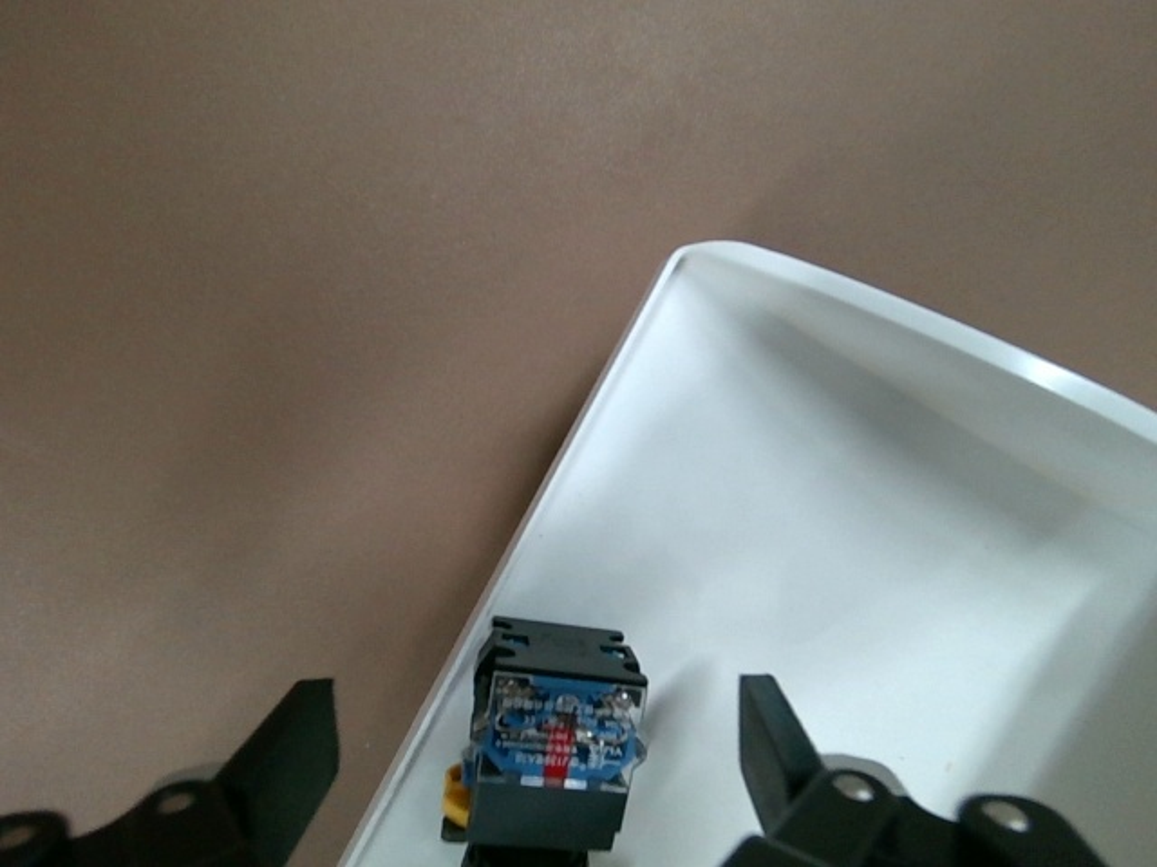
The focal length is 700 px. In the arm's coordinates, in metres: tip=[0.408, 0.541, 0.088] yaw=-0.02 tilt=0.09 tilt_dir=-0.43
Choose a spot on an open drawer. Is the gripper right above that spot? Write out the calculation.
Open drawer: pixel (850, 526)
Going straight down, the gripper lands at: (536, 690)
Gap right in the image: about 0.080 m
Gap up in the image: about 0.034 m
Image right, in the arm's axes = (cos(yaw), sin(yaw)) = (cos(-0.02), sin(-0.02)) = (1.000, -0.020)
Image up, in the arm's axes = (-sin(yaw), cos(yaw)) = (0.020, 1.000)
Move = gap right * image right + gap up * image up = 0.080 * (1.000, -0.020) + 0.034 * (0.020, 1.000) = (0.081, 0.032) m
Target = tip + move = (0.408, 0.541) + (0.081, 0.032) = (0.489, 0.573) m
Distance to move = sqrt(0.081^2 + 0.032^2) = 0.087 m
Lined up (within 0.02 m)? 0.087 >= 0.02, so no
